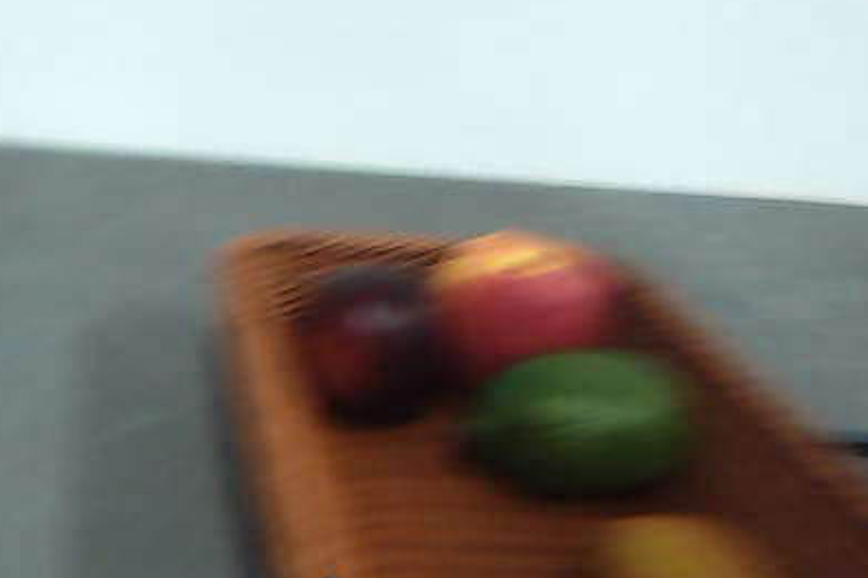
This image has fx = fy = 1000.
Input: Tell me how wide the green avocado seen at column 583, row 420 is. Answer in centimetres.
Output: 5.3
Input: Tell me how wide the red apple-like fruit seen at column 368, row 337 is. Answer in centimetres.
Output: 5.4
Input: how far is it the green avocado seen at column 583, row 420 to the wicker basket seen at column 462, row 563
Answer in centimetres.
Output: 6.7
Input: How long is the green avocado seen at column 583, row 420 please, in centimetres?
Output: 8.0
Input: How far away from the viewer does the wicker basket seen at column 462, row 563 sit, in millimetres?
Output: 342
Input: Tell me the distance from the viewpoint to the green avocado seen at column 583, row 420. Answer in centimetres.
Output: 35.4
